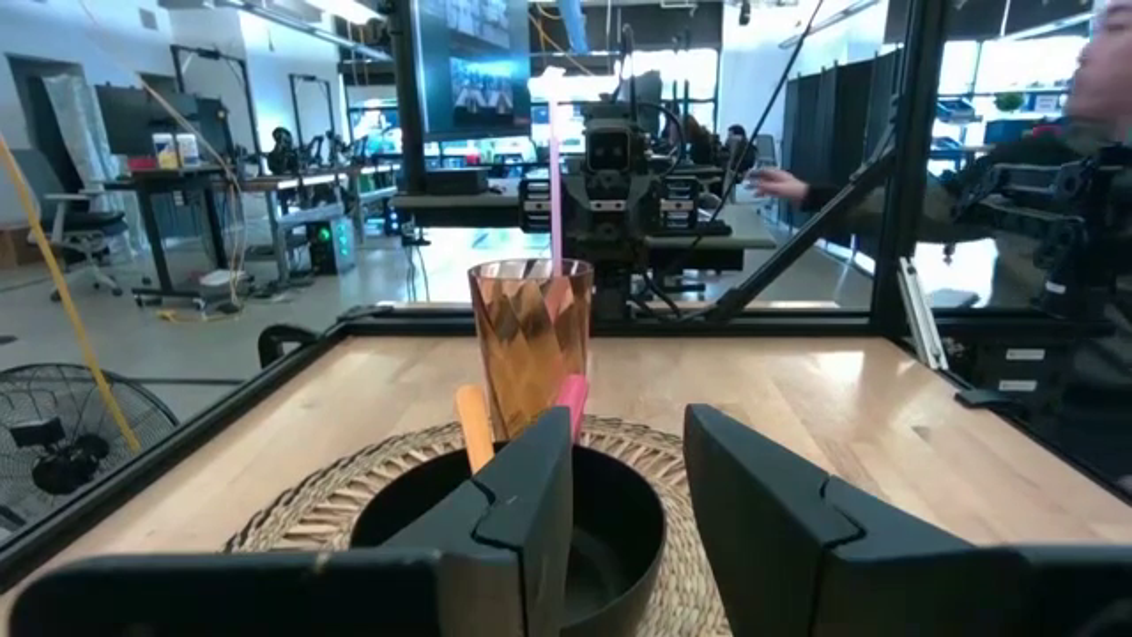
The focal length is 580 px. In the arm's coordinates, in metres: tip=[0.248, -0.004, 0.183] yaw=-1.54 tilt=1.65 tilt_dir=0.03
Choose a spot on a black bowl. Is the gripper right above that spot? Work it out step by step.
Black bowl: pixel (619, 512)
Spot straight below the gripper: below the picture
Gap right in the picture ~ 0.016 m
Gap up in the picture ~ 0.194 m
Picture right, in the arm's axes = (cos(yaw), sin(yaw)) = (cos(-1.54), sin(-1.54)) = (0.031, -1.000)
Picture up, in the arm's axes = (-sin(yaw), cos(yaw)) = (1.000, 0.031)
Move = gap right * picture right + gap up * picture up = 0.016 * (0.031, -1.000) + 0.194 * (1.000, 0.031) = (0.194, -0.010) m
New position = tip + move = (0.248, -0.004) + (0.194, -0.010) = (0.442, -0.014) m
Length of the move = sqrt(0.194**2 + (-0.010)**2) = 0.194 m
Lined up (within 0.02 m)? 0.194 >= 0.02, so no
